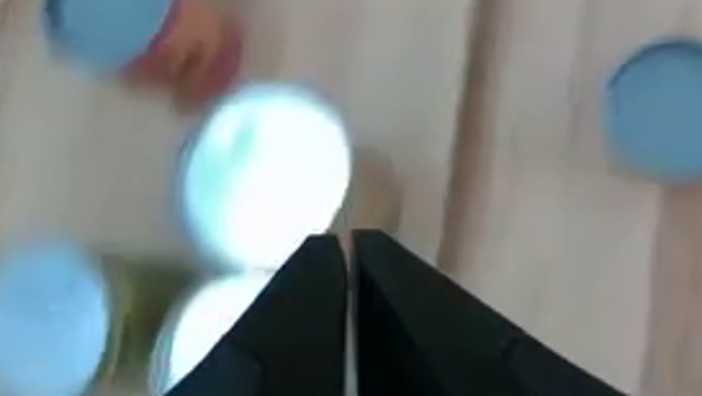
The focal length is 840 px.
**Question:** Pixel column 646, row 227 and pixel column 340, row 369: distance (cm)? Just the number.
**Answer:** 36.4

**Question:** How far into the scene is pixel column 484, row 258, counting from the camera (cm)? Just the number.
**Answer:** 42.3

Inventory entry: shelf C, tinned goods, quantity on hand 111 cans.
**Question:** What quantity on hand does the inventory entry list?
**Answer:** 111 cans

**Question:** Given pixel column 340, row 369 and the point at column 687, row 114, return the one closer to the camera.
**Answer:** pixel column 340, row 369

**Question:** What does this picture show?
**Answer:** It is a blurry, close view from above of several round-topped objects that look like cans or jars on a pale wooden surface, with dark gripper fingers at the bottom.

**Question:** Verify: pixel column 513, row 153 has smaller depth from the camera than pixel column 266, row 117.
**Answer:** no

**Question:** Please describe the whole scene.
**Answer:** Several containers with round blue or shiny tops are on a light wooden surface, mostly grouped on the left, with one set apart on the right. Two of the tops are washed out by bright glare, and the image is blurry. Dark gripper fingers reach in from the bottom edge.

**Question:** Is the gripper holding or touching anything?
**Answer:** Its fingers look closed with nothing clearly held between them, though the blur makes it hard to tell whether they touch the bright round object nearby.

